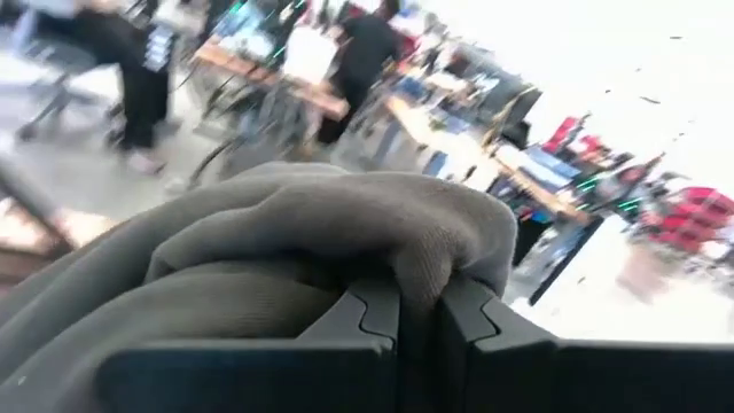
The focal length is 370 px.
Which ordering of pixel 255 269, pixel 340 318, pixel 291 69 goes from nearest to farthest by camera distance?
pixel 340 318
pixel 255 269
pixel 291 69

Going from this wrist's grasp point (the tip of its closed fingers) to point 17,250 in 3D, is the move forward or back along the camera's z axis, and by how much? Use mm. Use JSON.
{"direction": "forward", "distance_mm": 442}

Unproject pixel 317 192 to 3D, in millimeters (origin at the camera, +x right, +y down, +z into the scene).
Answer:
(-11, -3, 87)

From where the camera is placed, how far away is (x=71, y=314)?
0.097 m

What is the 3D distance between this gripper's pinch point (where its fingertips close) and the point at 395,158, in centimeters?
394.4

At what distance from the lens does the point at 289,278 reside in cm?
8.6

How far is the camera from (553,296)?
2847 millimetres

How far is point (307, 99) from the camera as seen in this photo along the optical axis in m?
1.862

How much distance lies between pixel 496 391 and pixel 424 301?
3.0 centimetres

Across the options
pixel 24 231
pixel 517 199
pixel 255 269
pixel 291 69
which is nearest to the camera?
pixel 255 269

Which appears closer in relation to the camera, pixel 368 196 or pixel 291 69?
pixel 368 196

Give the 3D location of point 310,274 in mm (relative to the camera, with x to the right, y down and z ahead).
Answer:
(-13, 16, 88)

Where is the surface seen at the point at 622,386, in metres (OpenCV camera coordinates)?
(0.025, 0.017, 0.035)

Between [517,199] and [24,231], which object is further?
[517,199]

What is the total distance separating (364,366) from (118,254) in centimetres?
9.7

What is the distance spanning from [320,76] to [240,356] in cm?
226.1

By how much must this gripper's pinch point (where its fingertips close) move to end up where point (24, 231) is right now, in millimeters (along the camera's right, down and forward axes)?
(-545, 19, 471)

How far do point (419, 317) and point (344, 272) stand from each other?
0.022 meters

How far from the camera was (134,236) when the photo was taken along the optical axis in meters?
0.106

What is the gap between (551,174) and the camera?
3.127m

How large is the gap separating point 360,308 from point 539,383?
3.6 centimetres

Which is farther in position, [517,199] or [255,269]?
[517,199]

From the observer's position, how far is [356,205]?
84mm

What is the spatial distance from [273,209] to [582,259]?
3141mm

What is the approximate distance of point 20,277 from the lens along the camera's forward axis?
1.709 feet

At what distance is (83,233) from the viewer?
63.5 centimetres

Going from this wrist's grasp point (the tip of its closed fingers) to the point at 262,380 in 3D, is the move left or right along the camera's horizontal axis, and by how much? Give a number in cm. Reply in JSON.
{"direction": "left", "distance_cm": 2.0}
